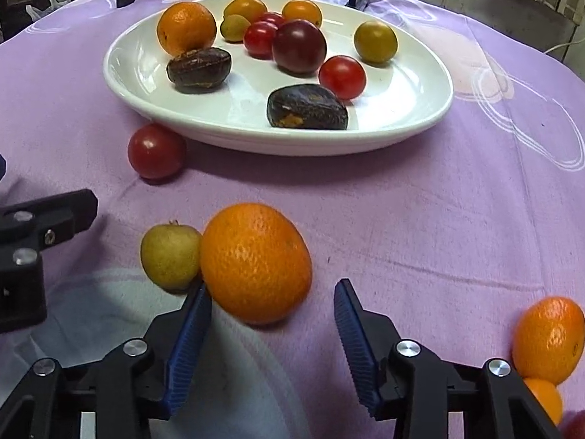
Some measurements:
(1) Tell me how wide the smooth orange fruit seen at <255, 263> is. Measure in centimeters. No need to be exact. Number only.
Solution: 4
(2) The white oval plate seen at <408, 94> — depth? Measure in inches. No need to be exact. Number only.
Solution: 9
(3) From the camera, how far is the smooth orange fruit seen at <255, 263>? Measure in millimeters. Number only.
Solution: 103
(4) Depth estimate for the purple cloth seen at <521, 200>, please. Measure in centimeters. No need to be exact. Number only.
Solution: 17
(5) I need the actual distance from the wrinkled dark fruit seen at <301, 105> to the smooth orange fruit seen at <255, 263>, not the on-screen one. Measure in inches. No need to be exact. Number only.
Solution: 3
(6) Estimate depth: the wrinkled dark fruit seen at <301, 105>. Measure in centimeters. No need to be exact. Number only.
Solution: 15
